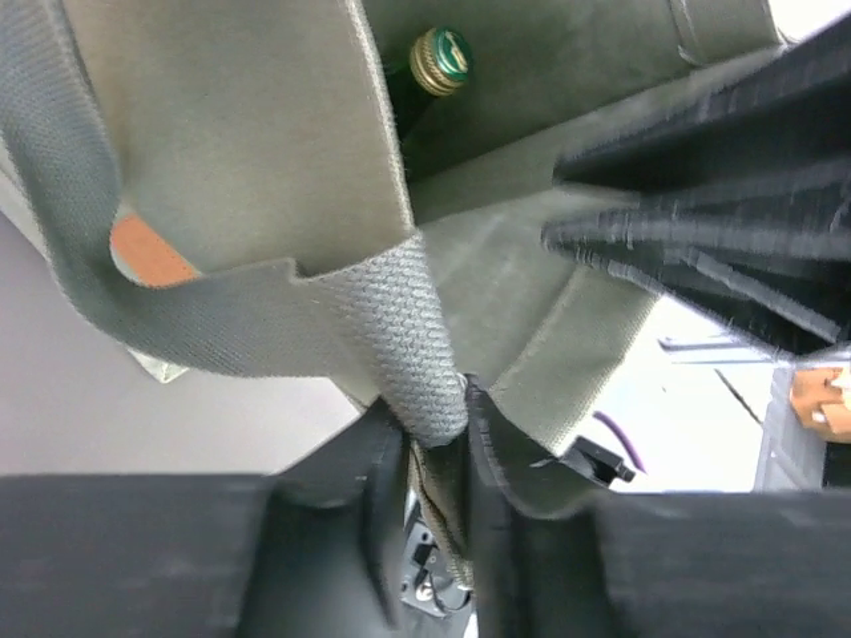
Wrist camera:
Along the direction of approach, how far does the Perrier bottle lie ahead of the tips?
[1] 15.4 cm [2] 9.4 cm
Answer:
1
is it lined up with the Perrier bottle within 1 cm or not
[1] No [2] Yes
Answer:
1
